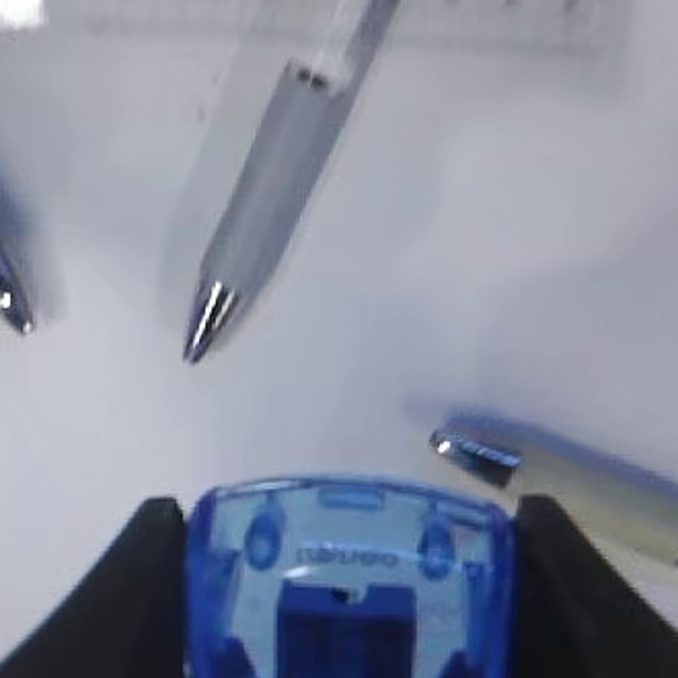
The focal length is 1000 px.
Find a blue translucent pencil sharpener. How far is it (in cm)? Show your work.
Pixel: (348, 644)
Edge pixels: (187, 661), (506, 661)
Apparent size = 506 - 187 = 319 px
True size ≈ 3.2 cm
Distance from the camera = focal length × true size / apparent size = 1000 × 3.2 / 319 = 10.0 cm
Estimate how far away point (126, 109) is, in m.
0.18
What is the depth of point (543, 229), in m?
0.19
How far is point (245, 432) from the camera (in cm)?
20.0
